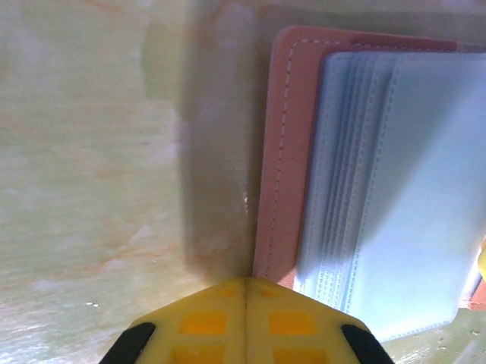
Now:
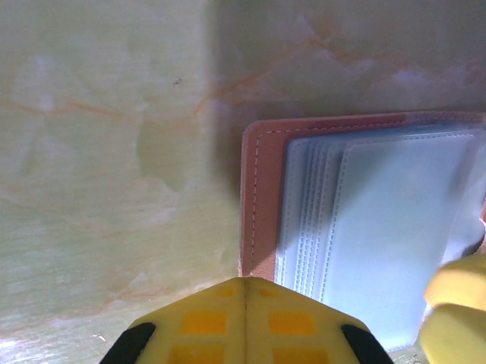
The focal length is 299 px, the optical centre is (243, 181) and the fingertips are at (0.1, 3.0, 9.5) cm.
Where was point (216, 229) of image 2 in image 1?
[234, 175]
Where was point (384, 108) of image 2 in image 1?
[432, 34]
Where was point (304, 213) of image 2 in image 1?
[340, 150]
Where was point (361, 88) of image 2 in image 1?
[407, 6]
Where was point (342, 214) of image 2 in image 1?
[386, 156]
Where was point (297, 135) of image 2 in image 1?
[337, 49]
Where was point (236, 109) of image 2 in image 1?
[261, 20]
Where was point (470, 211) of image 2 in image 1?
out of view
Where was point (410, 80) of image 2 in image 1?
[459, 5]
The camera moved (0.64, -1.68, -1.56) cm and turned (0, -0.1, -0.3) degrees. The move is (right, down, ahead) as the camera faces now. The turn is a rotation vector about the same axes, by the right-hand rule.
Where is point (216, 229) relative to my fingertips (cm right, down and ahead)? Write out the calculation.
Same point in image 1: (234, 175)
Lens distortion: small
Without the rotation = (234, 175) rotated by (0, 0.1, 0.3) degrees = (235, 175)
Shift in y = 175 - 229 = -54 px
Pixels from centre = 175 - 181 = -6 px
Depth = (focal length * move down - pixels from centre * move ahead) / shift = (299 * (-1.68) - (-6) * (-1.56)) / (-54) = (-502.32 - 9.36) / (-54) = -511.68 / (-54) = 9.5 cm
Right of the camera = (x - centre x) * depth / focal length = (216 - 243) * 9.5 / 299 = -0.9 cm
Down from the camera = (y - centre y) * depth / focal length = (229 - 181) * 9.5 / 299 = 1.5 cm
Offset = (right, down, depth) - fingertips = (-0.9, 1.5, 9.5) - (0.1, 3.0, 9.5) = (-1.0, -1.5, 0.0) cm
If I closed now, would that point be between the fingertips? maybe
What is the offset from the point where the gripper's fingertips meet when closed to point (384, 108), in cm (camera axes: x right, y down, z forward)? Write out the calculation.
Same point in image 1: (432, 34)
Lens distortion: small
Without the rotation = (432, 34) rotated by (0, 0.1, 0.3) degrees = (433, 35)
Shift in y = 35 - 108 = -73 px
Pixels from centre = 35 - 181 = -146 px
Depth = (focal length * move down - pixels from centre * move ahead) / shift = (299 * (-1.68) - (-146) * (-1.56)) / (-73) = (-502.32 - 227.76) / (-73) = -730.08 / (-73) = 10.0 cm
Right of the camera = (x - centre x) * depth / focal length = (384 - 243) * 10.0 / 299 = 4.7 cm
Down from the camera = (y - centre y) * depth / focal length = (108 - 181) * 10.0 / 299 = -2.4 cm
Offset = (right, down, depth) - fingertips = (4.7, -2.4, 10.0) - (0.1, 3.0, 9.5) = (4.6, -5.4, 0.5) cm
If I closed now, would that point be between the fingertips? no
